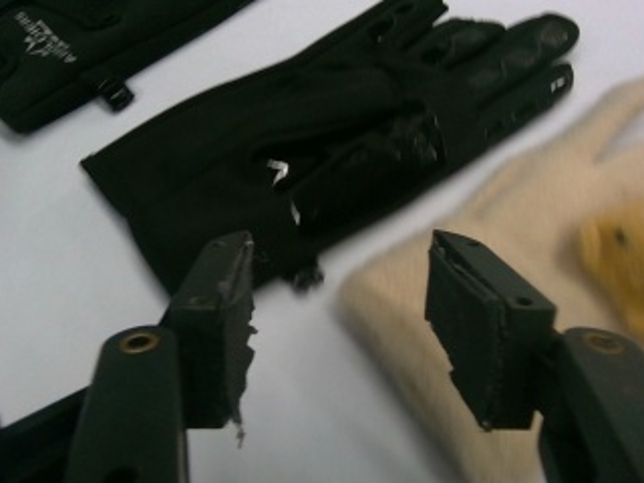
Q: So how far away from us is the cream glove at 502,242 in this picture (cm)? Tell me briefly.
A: Relative to the camera, the cream glove at 502,242 sits at a depth of 14.2 cm.
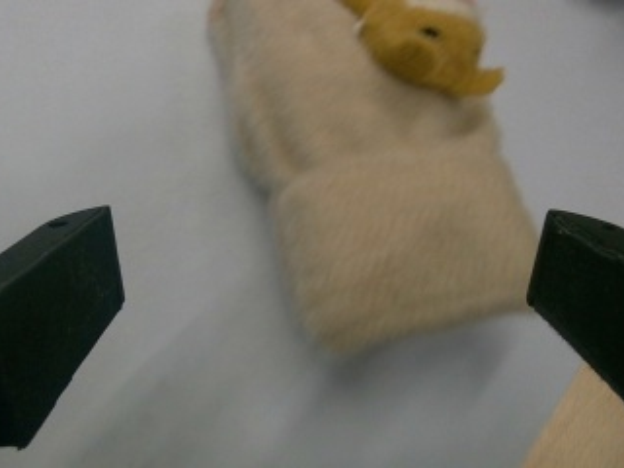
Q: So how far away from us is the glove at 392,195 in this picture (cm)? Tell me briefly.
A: Relative to the camera, the glove at 392,195 sits at a depth of 13.9 cm.
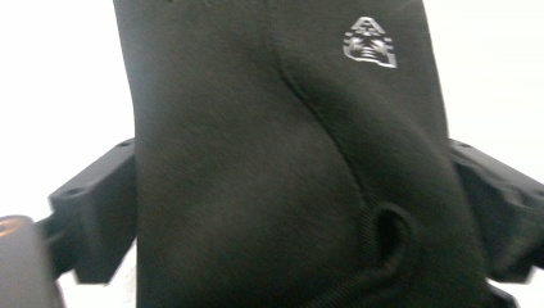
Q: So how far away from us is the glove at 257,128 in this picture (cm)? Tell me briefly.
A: Relative to the camera, the glove at 257,128 sits at a depth of 7.8 cm.
